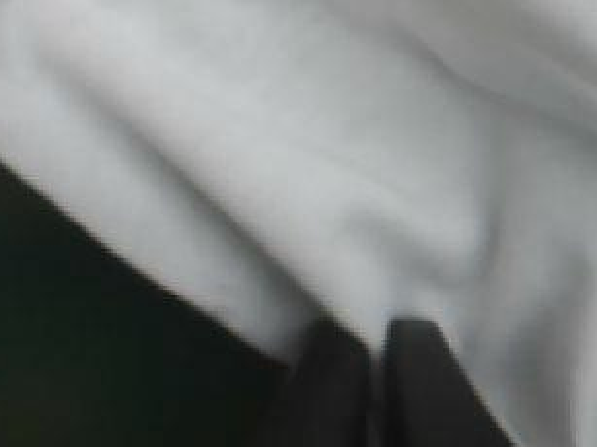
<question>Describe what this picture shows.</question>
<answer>A blurry close-up of folded white or light grey cloth at the dark tips of a gripper, with a very dark area at the lower left.</answer>
<question>What's the distance from my viewpoint to the spot at (537, 8)? Report lengths in m. No need to be exact.</question>
<answer>0.10</answer>
<question>Give me the depth of the spot at pixel (302, 67). Report lengths in m. No need to be exact.</question>
<answer>0.11</answer>
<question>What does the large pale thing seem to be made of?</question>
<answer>Soft cloth or fabric</answer>
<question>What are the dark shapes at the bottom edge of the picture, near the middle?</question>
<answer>They look like the tips of the gripper's fingers.</answer>
